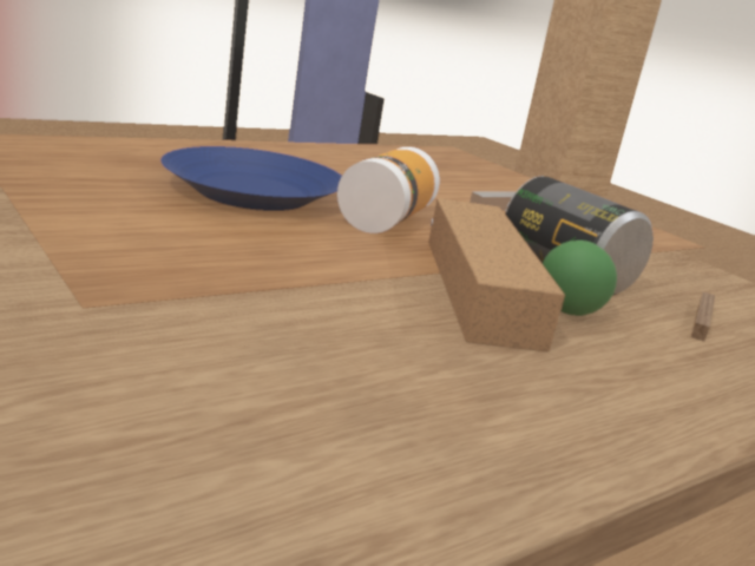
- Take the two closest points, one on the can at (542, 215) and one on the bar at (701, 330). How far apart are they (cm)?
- roughly 5.1 cm
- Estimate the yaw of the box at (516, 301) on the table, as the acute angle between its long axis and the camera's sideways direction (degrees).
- roughly 87°
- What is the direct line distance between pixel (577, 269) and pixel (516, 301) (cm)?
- roughly 8.1 cm
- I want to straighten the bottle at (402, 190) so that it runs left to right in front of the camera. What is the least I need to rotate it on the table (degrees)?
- roughly 68°
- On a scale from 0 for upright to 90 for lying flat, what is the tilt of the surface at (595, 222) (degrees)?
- roughly 42°
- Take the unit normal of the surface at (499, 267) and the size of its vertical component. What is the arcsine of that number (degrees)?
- roughly 90°
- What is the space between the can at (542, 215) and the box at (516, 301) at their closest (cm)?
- roughly 0.3 cm
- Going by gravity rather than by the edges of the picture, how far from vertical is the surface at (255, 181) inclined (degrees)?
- roughly 88°
